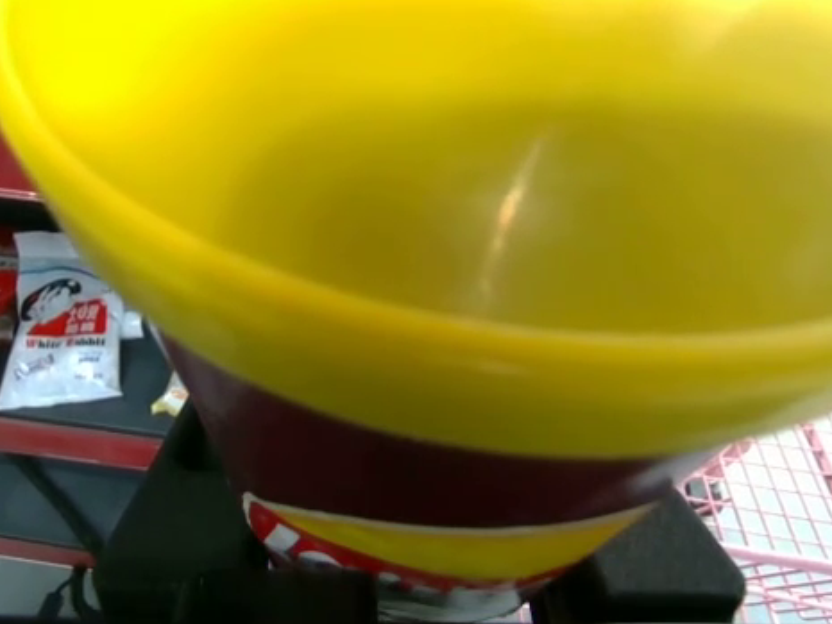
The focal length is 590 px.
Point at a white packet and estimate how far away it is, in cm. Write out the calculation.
Position in the image: (63, 369)
Opposite edges: (18, 321), (120, 323)
Span in the image = sqrt((120 - 18)^2 + (323 - 321)^2) = 102 px
Real span: about 11.6 cm
Distance from the camera = focal length * real span / span in the image = 590 * 11.6 / 102 = 67.1 cm
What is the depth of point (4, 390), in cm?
65.9
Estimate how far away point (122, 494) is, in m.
1.002
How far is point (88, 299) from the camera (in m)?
0.687
